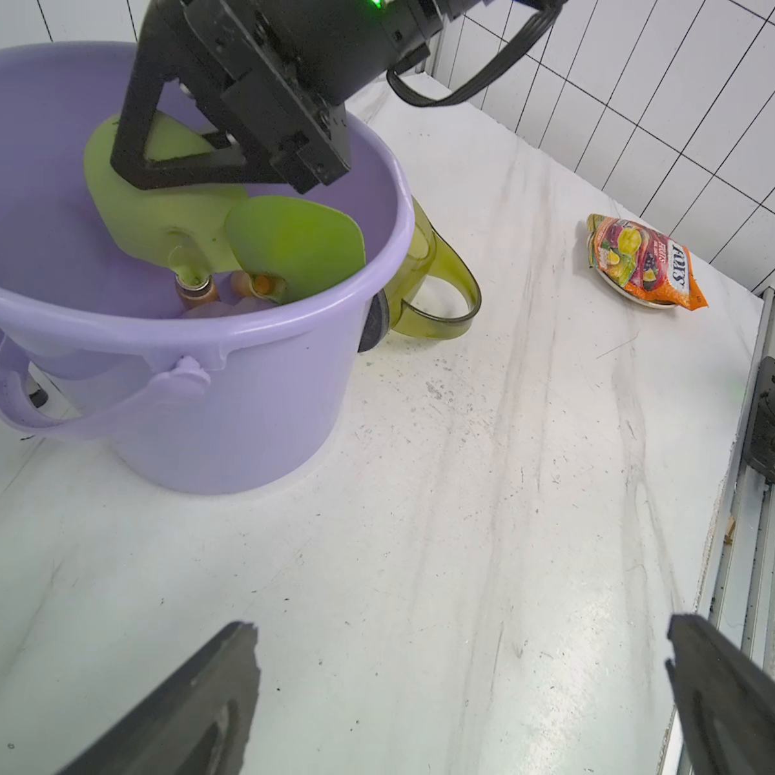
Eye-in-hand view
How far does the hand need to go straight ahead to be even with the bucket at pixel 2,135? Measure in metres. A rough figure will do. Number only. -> 0.15
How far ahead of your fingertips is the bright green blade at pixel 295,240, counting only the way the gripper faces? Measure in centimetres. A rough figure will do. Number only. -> 14
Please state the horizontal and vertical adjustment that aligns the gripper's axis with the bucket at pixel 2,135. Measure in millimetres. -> left by 194 / up by 95
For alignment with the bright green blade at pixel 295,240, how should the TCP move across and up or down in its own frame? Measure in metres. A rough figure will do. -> left by 0.07 / up by 0.06
